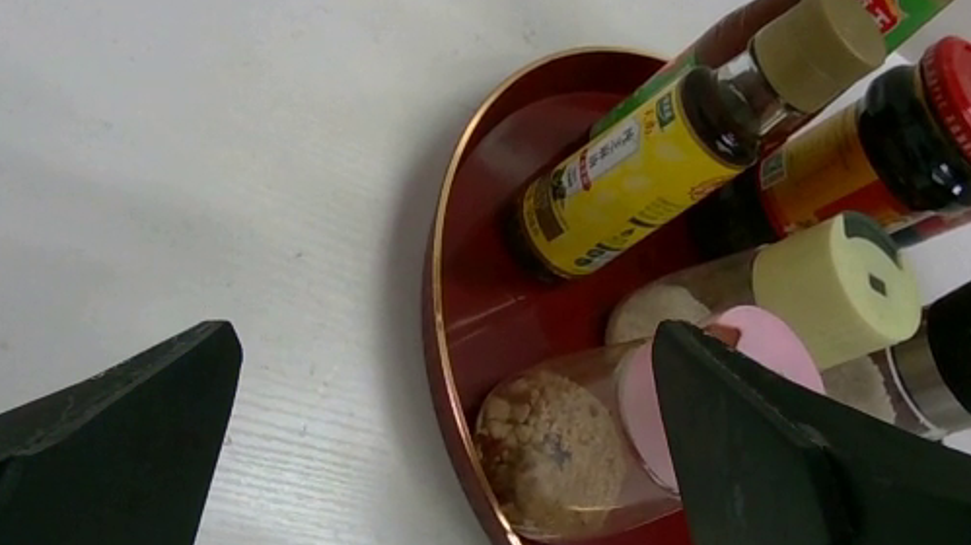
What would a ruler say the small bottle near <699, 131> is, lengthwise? 5.7 in
